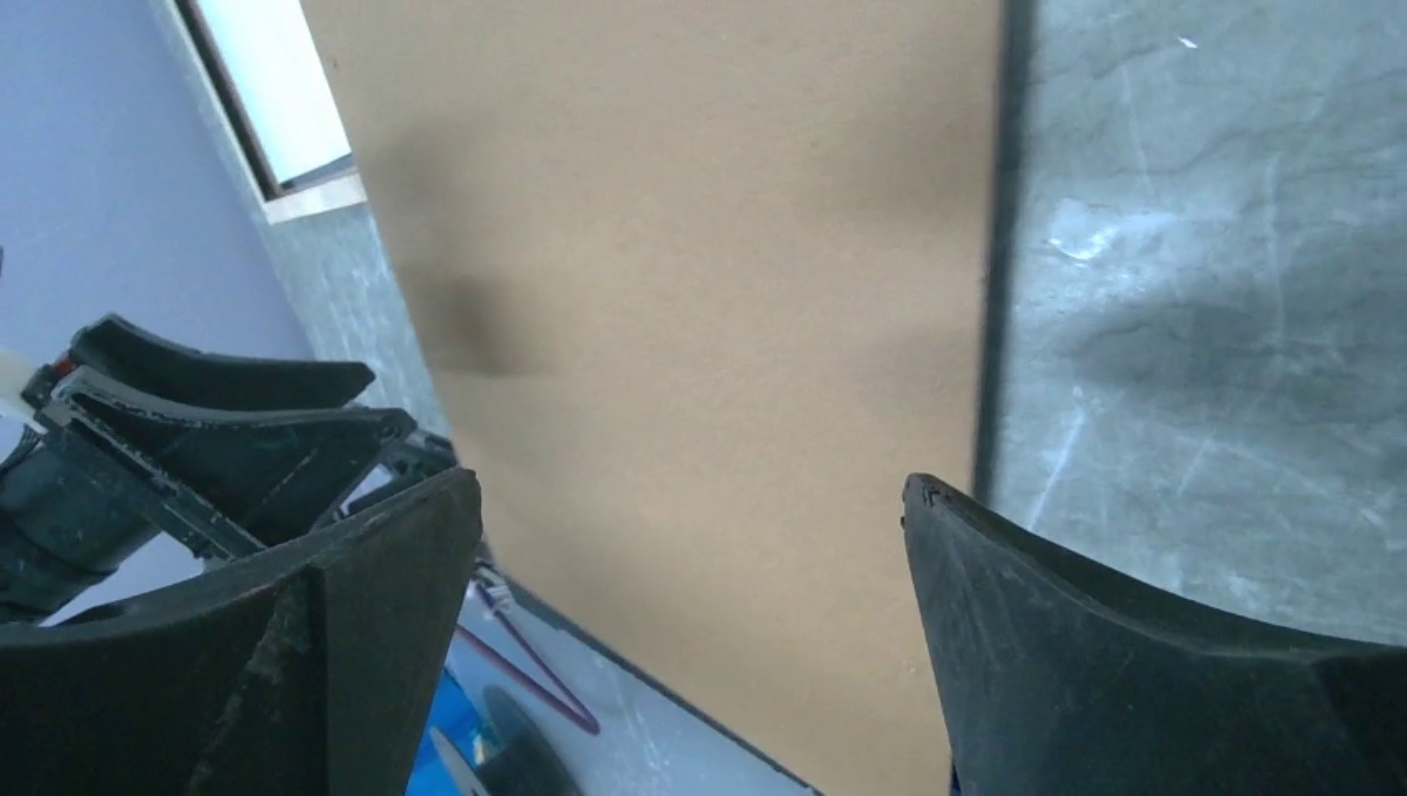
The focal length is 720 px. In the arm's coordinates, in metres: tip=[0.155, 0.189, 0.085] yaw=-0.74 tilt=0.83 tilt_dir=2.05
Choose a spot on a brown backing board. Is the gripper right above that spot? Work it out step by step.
Brown backing board: at (676, 181)
Where the gripper would land: (894, 355)
Gap right in the picture ≈ -0.083 m
Gap up in the picture ≈ 0.027 m
Picture right, in the arm's axes = (cos(yaw), sin(yaw)) = (cos(-0.74), sin(-0.74)) = (0.738, -0.674)
Picture up, in the arm's axes = (-sin(yaw), cos(yaw)) = (0.674, 0.738)
Move = gap right × picture right + gap up × picture up = -0.083 × (0.738, -0.674) + 0.027 × (0.674, 0.738) = (-0.043, 0.076) m
New position = tip + move = (0.155, 0.189) + (-0.043, 0.076) = (0.112, 0.265) m
Length of the move = √((-0.043)² + 0.076²) = 0.087 m
Lined up (within 0.02 m)? 0.087 ≥ 0.02, so no
